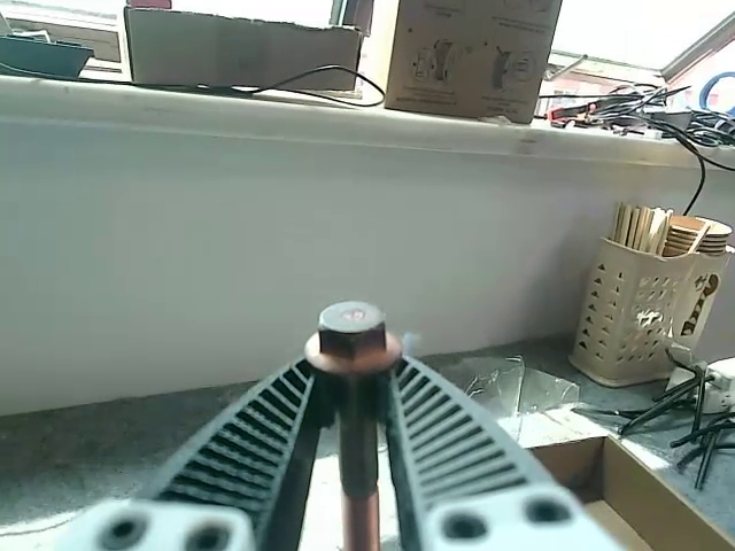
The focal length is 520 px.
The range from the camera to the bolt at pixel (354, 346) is 11.4 cm.
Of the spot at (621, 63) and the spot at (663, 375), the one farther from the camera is the spot at (621, 63).
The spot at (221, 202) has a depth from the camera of 44.2 cm.
